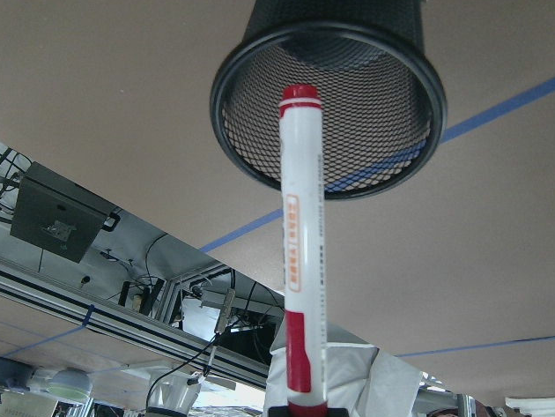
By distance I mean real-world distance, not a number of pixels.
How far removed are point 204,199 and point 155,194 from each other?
0.05 metres

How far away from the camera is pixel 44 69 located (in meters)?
0.31

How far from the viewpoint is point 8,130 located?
37.6 centimetres

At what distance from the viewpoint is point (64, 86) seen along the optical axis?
31.8 centimetres

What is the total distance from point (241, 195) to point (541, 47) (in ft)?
0.85

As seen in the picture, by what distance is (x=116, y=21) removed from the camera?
264 millimetres

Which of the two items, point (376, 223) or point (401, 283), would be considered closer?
point (376, 223)

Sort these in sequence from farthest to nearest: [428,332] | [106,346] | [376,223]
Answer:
[106,346] > [428,332] > [376,223]

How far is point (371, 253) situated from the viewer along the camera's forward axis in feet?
1.46

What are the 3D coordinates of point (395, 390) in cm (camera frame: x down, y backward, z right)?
(40.4, -90.5, 26.1)

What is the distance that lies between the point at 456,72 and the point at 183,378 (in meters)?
1.16

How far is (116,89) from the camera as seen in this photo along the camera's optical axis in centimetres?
31.2

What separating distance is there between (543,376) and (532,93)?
617 millimetres

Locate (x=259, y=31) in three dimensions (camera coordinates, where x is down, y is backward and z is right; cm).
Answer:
(-6.4, -14.9, -0.7)

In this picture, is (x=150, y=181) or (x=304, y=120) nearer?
(x=304, y=120)

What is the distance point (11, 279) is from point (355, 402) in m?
0.81

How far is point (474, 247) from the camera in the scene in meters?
0.40

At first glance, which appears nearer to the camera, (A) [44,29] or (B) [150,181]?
(A) [44,29]

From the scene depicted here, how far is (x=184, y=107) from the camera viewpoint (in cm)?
31.5

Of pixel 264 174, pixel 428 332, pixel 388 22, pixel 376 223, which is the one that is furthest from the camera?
pixel 428 332

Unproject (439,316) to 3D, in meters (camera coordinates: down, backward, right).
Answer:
(0.145, -0.551, 0.218)

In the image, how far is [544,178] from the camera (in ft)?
1.03
